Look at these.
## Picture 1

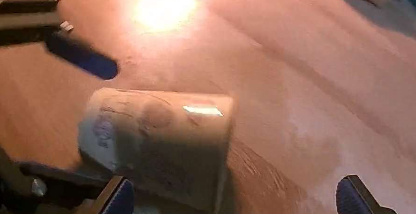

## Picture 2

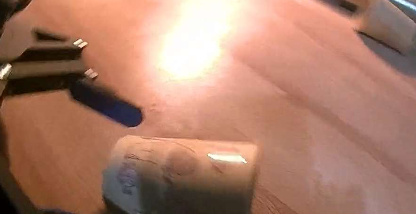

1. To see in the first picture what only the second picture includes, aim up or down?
up
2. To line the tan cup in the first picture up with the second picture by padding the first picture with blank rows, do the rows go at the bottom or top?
top
